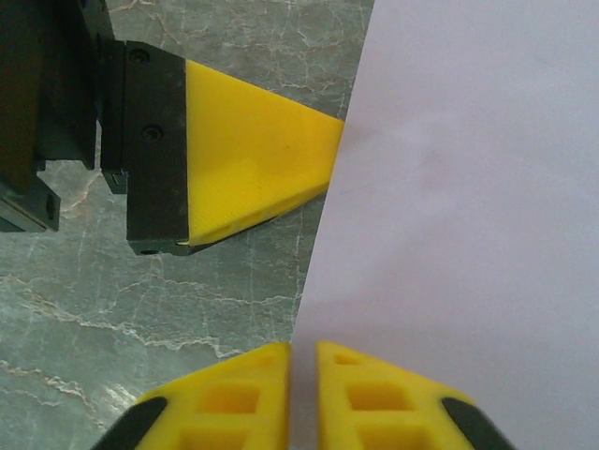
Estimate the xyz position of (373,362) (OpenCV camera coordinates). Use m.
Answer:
(0.015, 0.030, 0.078)

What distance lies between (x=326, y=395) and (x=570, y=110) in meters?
0.14

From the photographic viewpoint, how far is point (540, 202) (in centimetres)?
12.9

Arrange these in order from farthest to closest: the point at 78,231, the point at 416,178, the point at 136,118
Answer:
the point at 78,231 > the point at 416,178 > the point at 136,118

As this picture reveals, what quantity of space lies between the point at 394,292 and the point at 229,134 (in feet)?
0.24

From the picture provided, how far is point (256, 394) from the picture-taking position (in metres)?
0.07

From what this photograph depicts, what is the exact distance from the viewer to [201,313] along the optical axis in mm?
139

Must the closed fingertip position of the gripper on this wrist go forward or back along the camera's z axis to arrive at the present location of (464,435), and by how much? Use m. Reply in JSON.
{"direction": "back", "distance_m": 0.039}

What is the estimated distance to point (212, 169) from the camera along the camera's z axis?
0.11 m

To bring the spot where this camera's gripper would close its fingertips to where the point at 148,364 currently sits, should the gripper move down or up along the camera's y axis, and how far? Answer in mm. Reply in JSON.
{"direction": "down", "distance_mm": 18}

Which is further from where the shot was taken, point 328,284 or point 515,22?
point 515,22

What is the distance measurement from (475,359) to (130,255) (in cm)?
13.5

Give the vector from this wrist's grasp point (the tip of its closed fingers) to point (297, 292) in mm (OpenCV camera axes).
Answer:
(-3, -9, 44)

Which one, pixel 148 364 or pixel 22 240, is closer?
pixel 148 364

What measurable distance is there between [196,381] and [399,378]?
0.04m

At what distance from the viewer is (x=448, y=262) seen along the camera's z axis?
0.12m

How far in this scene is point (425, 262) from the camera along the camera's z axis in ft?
0.41

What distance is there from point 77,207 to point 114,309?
52 mm

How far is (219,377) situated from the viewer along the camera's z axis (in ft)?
0.24

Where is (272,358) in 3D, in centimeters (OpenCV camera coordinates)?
(-0.7, 3.0, 8.1)

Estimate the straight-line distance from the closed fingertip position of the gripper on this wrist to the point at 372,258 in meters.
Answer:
0.04

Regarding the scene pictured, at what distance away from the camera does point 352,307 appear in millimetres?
120

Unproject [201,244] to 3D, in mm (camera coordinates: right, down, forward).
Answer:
(-30, 7, 107)

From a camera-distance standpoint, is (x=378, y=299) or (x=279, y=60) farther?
(x=279, y=60)

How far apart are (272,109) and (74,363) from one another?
12.2 centimetres

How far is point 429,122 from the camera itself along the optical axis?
0.14 metres

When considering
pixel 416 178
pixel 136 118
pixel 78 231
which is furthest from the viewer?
pixel 78 231
